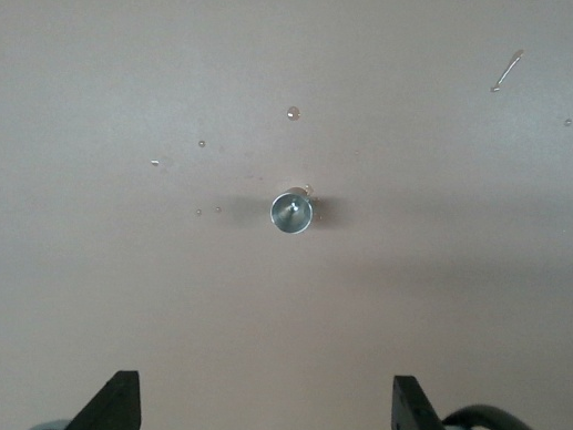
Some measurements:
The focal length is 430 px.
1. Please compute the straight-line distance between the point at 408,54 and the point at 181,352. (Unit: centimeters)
54.4 centimeters.
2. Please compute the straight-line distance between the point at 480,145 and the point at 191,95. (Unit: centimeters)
40.5 centimeters.
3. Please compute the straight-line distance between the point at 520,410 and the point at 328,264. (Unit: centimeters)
37.5 centimeters.
